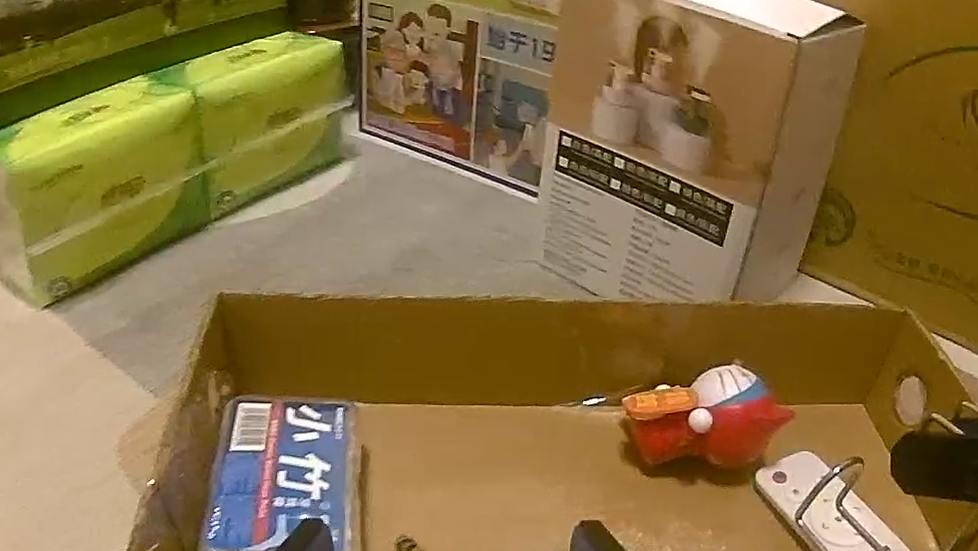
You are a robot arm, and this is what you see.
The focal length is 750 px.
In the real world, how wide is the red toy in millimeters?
Around 42 mm, I'd say.

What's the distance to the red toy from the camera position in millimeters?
Roughly 298 mm from the viewpoint.

